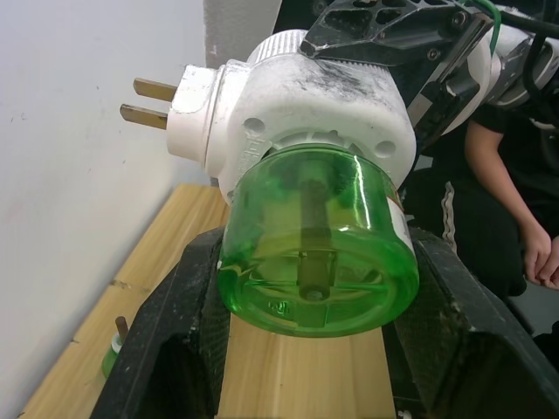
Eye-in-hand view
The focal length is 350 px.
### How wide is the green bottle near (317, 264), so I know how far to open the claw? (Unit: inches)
1.5 in

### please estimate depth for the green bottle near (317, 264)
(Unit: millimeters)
65 mm

